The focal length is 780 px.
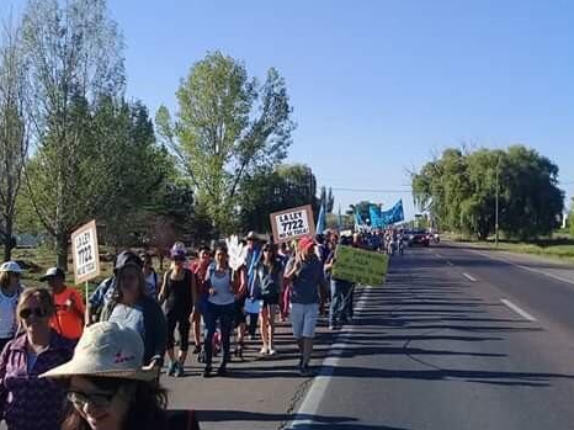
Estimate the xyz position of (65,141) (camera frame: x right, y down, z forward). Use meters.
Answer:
(-8.64, -2.89, 30.48)

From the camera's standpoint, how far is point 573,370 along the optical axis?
10817mm

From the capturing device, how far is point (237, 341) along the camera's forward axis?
13.7 meters

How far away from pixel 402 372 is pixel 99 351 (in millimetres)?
8373

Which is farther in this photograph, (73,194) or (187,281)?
(73,194)

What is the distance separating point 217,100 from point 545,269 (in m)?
21.3

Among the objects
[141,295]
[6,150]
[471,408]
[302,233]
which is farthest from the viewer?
[6,150]

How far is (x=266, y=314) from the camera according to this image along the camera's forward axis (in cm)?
1272

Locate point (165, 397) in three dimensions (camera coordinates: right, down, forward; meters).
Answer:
(-0.45, 0.68, 2.91)

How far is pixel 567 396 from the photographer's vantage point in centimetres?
906

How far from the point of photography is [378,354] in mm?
12219

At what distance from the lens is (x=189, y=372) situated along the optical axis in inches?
426

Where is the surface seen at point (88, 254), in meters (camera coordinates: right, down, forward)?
(-2.58, 0.51, 10.14)

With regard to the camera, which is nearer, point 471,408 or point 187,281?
point 471,408

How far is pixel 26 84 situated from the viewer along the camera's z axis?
30.2 metres

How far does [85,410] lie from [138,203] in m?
31.9

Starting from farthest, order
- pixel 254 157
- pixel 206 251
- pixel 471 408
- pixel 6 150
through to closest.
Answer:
pixel 254 157
pixel 6 150
pixel 206 251
pixel 471 408

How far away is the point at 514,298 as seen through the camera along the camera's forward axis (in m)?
22.8

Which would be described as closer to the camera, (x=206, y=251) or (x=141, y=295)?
(x=141, y=295)

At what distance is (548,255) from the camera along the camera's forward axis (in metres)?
61.3

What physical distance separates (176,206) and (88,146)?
1897 cm

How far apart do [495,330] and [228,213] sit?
32733 millimetres

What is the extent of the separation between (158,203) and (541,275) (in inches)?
771
